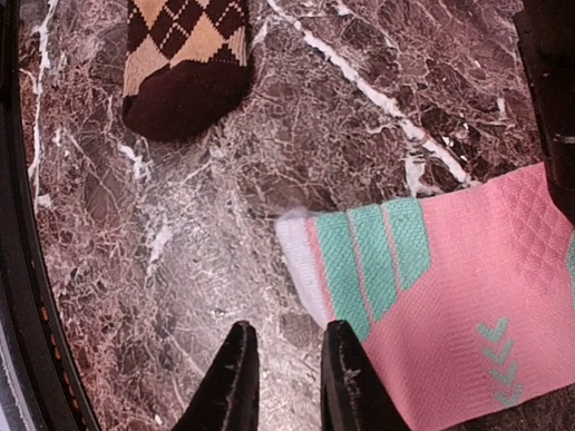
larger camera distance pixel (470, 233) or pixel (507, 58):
Pixel (507, 58).
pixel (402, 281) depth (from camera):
5.4 in.
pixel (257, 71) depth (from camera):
7.2 in.
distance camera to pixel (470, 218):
5.3 in.
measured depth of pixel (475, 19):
6.4 in.
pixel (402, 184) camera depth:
6.3 in.
